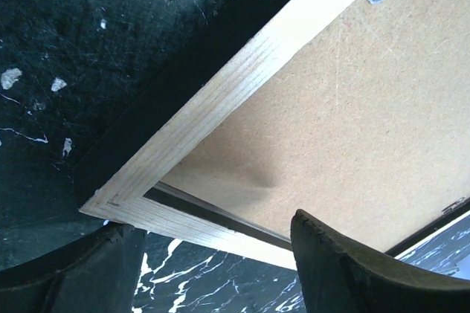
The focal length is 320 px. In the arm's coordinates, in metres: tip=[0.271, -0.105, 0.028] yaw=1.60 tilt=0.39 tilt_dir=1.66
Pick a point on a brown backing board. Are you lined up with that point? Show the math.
Brown backing board: at (393, 120)
Going straight down, the gripper lands at: (215, 209)
Gap right in the picture: about 0.097 m
Gap up in the picture: about 0.023 m
Picture right, in the arm's axes = (cos(yaw), sin(yaw)) = (cos(1.60), sin(1.60)) = (-0.029, 1.000)
Picture up, in the arm's axes = (-sin(yaw), cos(yaw)) = (-1.000, -0.029)
Move = gap right * picture right + gap up * picture up = 0.097 * (-0.029, 1.000) + 0.023 * (-1.000, -0.029) = (-0.026, 0.096) m
Target = tip + move = (0.271, -0.105) + (-0.026, 0.096) = (0.245, -0.009) m
Length of the move = sqrt((-0.026)^2 + 0.096^2) = 0.099 m
Lined up (within 0.02 m)? 0.099 >= 0.02, so no
